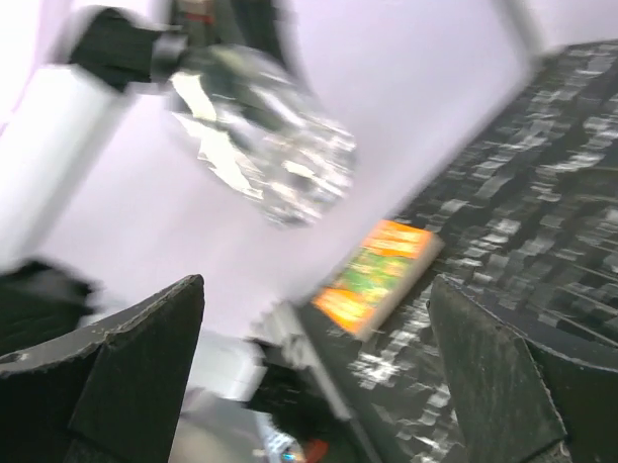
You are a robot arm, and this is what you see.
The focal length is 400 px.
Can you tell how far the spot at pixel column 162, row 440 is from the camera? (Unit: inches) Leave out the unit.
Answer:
4.4
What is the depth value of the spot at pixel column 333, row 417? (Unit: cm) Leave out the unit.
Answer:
52.8
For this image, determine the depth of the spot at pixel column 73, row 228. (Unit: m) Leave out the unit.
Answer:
0.658
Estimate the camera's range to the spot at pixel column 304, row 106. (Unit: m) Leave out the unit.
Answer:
0.260
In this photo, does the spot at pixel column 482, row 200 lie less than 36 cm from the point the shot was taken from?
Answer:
no
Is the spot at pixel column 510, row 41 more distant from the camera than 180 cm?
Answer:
no
